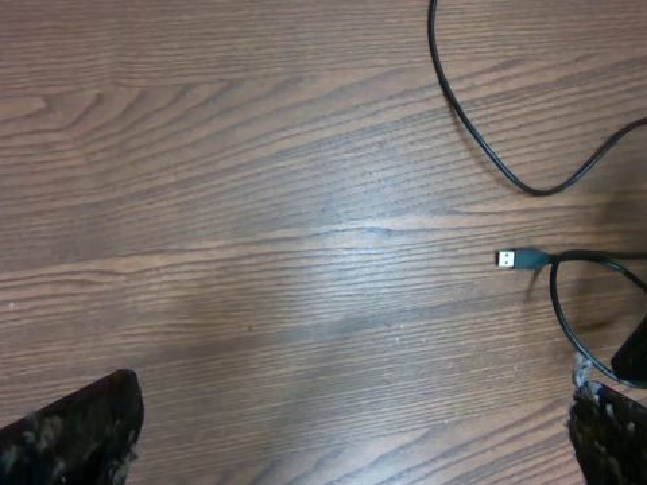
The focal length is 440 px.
How far are the surface at column 268, row 57 and the surface at column 15, row 415 from each other? [m] No need to be exact. Answer: 0.31
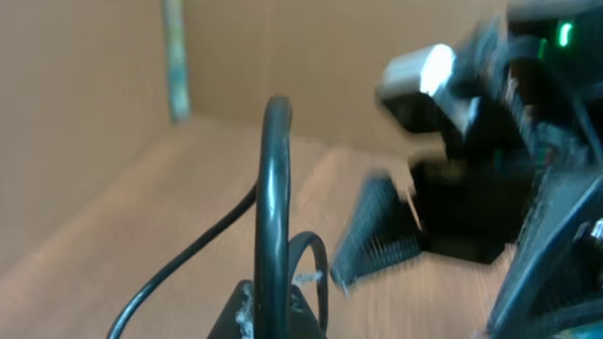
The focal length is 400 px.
How far are the surface at column 145, row 337 and the surface at column 451, row 272 from each other? [m] No need to be exact. Answer: 0.48
